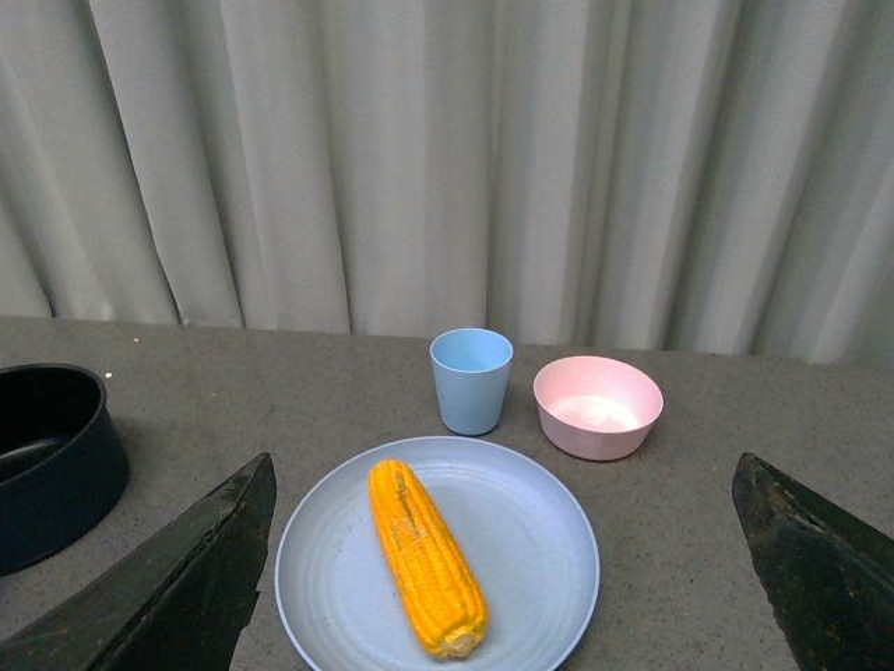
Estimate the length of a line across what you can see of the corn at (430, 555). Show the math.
True span ≈ 4.5 cm
Opposite edges: (392, 573), (456, 544)
Span in the image = √((456 − 392)² + (573 − 544)²) = 70 px
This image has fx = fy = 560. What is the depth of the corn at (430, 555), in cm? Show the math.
Depth = focal length × true span ÷ span in the image = 560 × 4.5 ÷ 70 = 36.0 cm
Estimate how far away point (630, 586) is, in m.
0.396
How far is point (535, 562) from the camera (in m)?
0.407
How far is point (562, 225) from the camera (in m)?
0.613
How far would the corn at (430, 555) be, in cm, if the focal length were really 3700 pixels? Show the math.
Depth = focal length × true span ÷ span in the image = 3700 × 4.5 ÷ 70 = 237.9 cm
